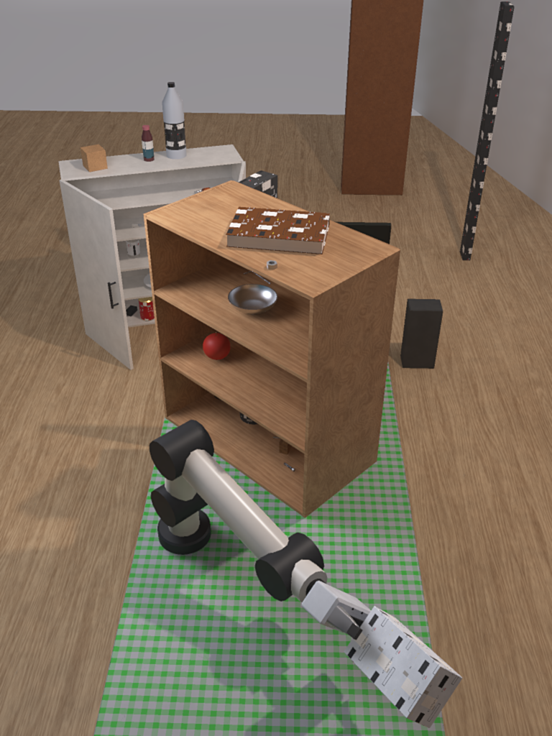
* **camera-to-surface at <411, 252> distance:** 4.27 metres
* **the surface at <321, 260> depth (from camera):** 1.55 metres
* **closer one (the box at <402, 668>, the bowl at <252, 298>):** the box
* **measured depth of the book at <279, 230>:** 1.60 metres
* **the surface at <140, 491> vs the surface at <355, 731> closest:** the surface at <355, 731>
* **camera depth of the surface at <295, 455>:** 1.95 metres
